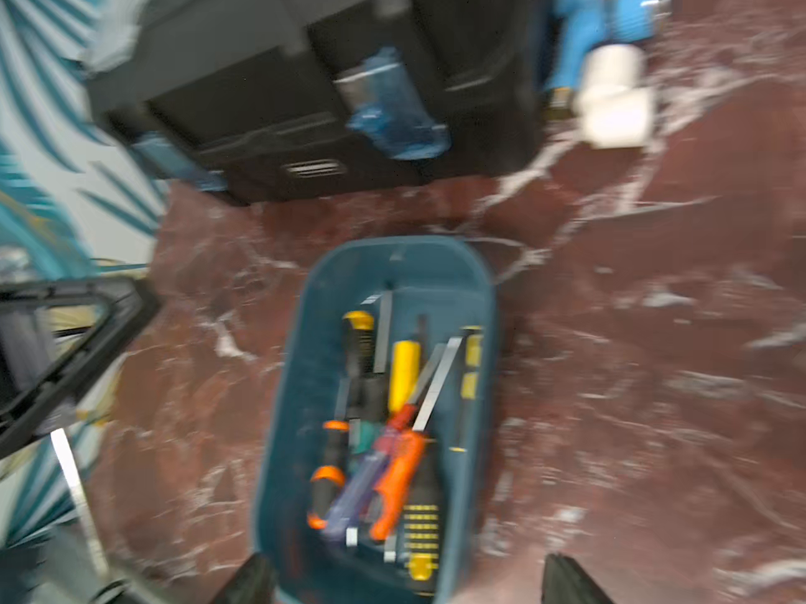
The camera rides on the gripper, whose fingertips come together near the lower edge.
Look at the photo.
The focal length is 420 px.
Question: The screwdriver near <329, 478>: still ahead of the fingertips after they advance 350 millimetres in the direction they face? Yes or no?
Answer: No

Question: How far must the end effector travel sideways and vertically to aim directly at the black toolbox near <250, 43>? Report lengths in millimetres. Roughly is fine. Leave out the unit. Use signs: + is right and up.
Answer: -100, 126

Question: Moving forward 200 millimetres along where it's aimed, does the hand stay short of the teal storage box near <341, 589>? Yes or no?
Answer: No

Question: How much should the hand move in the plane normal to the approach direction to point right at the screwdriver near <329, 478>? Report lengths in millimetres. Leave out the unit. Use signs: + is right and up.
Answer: -62, -157

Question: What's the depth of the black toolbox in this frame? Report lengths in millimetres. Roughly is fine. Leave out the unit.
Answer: 265

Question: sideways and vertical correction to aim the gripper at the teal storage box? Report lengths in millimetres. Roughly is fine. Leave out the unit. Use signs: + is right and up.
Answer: -46, -198

